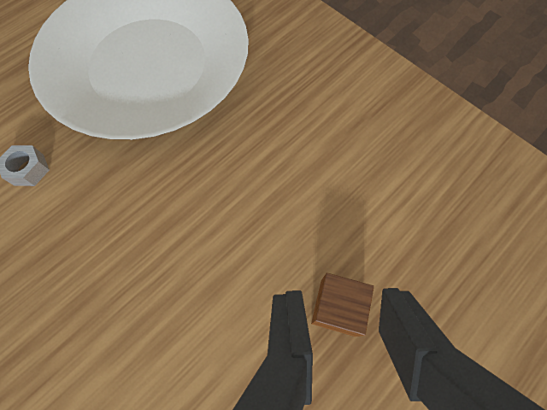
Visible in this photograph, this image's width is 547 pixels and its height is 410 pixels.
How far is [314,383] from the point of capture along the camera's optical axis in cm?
21.1

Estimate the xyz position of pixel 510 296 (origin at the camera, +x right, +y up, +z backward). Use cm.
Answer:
(15.1, -5.9, -22.9)

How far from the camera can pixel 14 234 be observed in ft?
0.80

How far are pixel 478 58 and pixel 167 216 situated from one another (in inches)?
47.47

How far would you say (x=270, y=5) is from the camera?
0.32m

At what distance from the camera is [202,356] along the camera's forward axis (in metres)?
0.22

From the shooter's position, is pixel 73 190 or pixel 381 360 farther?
pixel 73 190

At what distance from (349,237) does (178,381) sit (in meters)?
0.14

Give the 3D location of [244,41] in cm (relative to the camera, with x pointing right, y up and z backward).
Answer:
(-2.3, 12.9, -28.2)

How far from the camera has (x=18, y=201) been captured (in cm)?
25.4

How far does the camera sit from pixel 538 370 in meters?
0.21

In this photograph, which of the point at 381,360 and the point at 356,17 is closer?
the point at 381,360

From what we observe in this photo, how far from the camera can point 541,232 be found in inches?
9.62

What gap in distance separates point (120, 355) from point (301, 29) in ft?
0.94

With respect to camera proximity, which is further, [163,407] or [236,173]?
[236,173]

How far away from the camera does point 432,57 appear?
3.646 ft

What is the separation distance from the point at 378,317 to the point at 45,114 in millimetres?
289

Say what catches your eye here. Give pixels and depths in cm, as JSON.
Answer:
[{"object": "block", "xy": [343, 305], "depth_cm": 20.0}, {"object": "nut", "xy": [20, 158], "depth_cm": 26.0}, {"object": "plate", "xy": [137, 63], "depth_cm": 29.5}]
